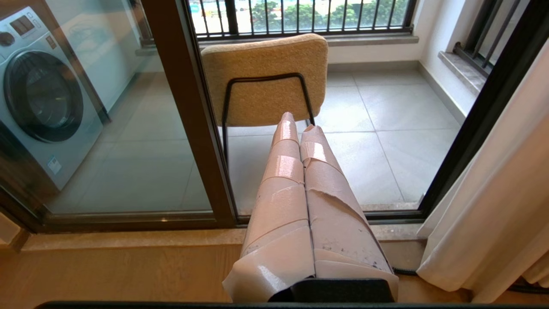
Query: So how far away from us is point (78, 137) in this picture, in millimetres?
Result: Approximately 985 mm.
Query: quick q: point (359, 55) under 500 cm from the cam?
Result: Yes.
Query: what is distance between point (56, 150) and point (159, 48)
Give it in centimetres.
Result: Estimated: 64.3 cm.
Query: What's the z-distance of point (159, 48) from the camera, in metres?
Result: Its depth is about 0.748 m.
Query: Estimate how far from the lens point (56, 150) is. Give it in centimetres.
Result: 103.0 cm or so.
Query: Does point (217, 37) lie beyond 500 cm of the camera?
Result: No.
